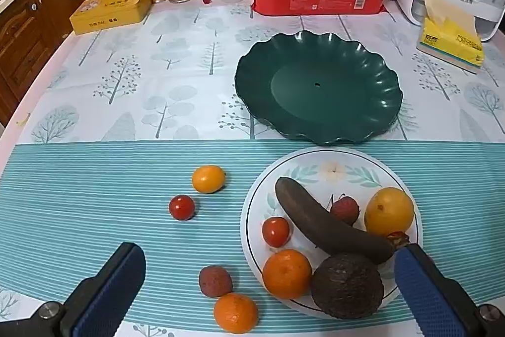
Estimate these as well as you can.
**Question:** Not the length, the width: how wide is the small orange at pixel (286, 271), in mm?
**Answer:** roughly 44 mm

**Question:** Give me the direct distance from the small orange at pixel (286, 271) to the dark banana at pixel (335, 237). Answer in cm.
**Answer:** They're about 5.9 cm apart.

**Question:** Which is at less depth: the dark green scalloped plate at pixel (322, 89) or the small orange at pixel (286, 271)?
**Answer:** The closer one is the small orange.

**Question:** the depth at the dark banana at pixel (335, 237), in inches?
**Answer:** That's 11.0 in.

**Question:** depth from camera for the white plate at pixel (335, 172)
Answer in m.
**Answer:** About 0.357 m from the camera.

